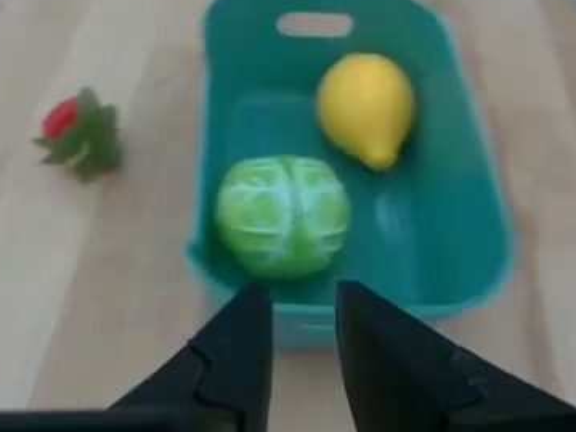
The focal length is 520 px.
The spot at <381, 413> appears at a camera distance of 0.080 metres.
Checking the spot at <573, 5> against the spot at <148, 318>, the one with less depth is the spot at <148, 318>.
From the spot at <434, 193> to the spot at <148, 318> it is 0.131 metres.
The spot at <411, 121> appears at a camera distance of 0.239 metres.
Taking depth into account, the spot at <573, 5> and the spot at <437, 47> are 0.184 metres apart.
